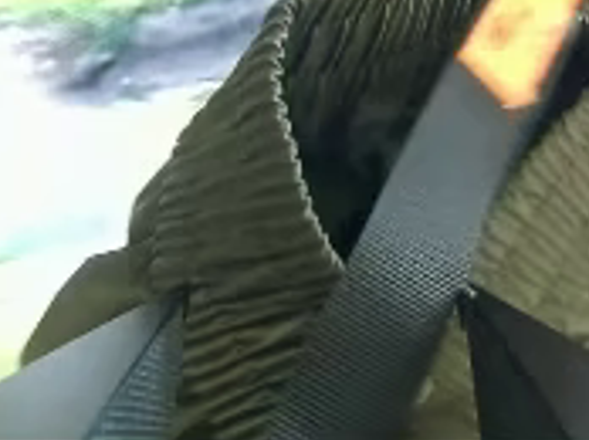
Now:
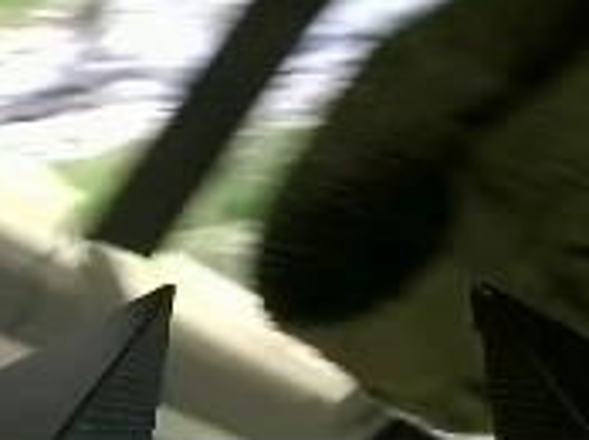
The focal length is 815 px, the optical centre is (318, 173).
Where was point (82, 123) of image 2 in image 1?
out of view
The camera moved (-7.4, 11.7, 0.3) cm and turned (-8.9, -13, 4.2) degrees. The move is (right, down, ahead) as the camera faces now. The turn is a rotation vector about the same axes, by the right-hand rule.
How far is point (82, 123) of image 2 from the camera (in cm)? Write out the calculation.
Match in image 1: out of view, so can't triangulate
Estimated depth ≈ 26.5 cm
